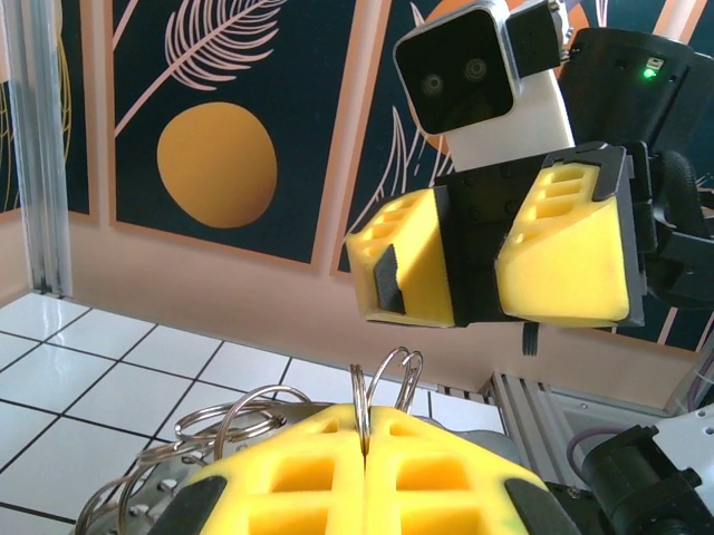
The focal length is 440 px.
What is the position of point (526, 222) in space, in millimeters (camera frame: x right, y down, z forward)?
(48, -13, 123)

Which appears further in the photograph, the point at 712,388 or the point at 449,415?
the point at 712,388

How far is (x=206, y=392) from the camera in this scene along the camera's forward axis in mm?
531

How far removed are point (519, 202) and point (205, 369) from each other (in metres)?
0.494

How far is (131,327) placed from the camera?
0.618 m

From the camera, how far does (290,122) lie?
596 millimetres

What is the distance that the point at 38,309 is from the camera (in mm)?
612

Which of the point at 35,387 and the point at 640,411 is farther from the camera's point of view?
the point at 640,411

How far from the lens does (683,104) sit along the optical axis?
21.5 centimetres

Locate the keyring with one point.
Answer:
(359, 390)

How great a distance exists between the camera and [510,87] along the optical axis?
0.553ft

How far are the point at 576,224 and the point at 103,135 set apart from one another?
2.259 ft

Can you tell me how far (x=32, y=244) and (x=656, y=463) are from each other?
825 millimetres

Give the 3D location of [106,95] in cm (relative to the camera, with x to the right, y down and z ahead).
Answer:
(-34.5, -24.3, 60.7)

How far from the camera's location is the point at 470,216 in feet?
0.627

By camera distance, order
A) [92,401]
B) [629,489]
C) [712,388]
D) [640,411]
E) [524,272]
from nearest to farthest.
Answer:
[524,272] → [629,489] → [92,401] → [712,388] → [640,411]

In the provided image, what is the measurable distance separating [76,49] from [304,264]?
42.3 cm

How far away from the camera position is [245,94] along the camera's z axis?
0.588 meters
